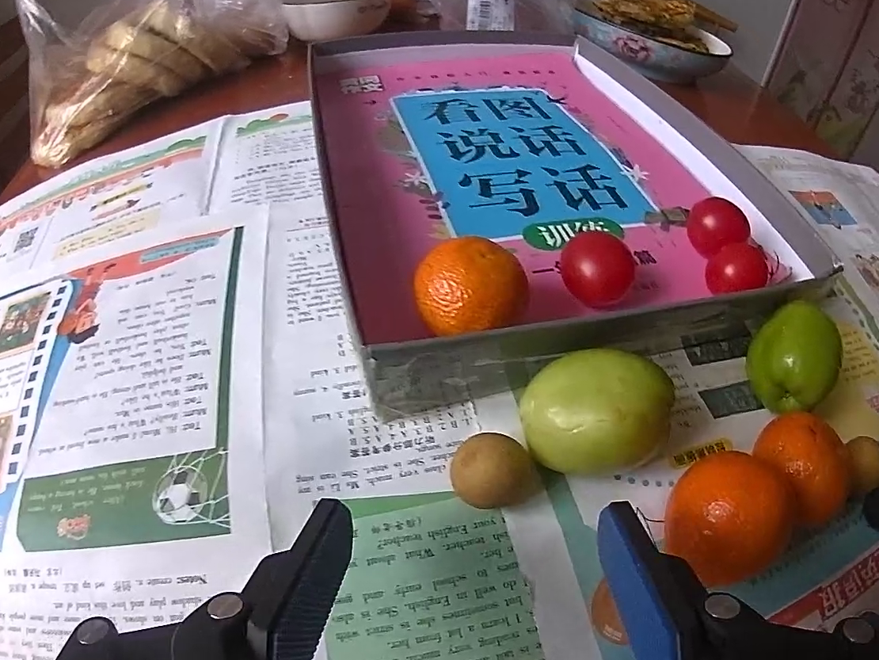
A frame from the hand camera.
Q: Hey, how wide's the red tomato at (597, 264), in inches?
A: 1.2 in.
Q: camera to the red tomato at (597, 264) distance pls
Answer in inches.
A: 6.9 in.
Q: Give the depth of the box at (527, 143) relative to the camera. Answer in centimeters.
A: 26.3 cm.
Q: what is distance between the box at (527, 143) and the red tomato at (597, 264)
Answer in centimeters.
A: 13.2 cm.
